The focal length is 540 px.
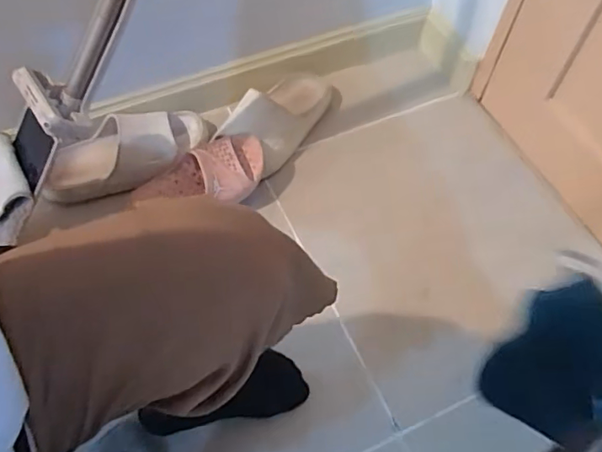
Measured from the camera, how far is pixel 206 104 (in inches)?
38.80

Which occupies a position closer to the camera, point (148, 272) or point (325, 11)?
point (148, 272)

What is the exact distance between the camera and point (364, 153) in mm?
951

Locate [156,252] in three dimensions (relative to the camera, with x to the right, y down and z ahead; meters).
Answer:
(-0.102, 0.019, 0.378)

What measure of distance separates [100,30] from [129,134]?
22.8 cm

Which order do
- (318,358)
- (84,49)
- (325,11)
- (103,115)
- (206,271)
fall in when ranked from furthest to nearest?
(325,11), (103,115), (318,358), (84,49), (206,271)

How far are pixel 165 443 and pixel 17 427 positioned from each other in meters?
0.358

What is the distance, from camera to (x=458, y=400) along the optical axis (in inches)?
29.15

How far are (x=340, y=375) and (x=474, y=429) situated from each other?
191 mm

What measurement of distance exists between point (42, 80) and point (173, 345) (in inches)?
19.14

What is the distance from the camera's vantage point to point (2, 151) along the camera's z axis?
0.732m

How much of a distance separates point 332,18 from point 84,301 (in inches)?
33.37

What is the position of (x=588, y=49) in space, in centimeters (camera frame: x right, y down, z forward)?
(42.0, -25.8, 78.5)

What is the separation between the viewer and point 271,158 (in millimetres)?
931

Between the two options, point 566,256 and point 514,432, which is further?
point 514,432

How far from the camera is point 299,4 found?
105.0 centimetres

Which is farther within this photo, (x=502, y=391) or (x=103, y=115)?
(x=103, y=115)

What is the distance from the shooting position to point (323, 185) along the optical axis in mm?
918

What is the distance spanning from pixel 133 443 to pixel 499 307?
538 millimetres

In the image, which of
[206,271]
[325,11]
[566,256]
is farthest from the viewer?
[325,11]

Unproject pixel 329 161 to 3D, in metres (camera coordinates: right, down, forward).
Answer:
(0.051, -0.114, 0.949)

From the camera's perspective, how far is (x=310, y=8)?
3.463ft

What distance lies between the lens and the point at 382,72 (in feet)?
3.673
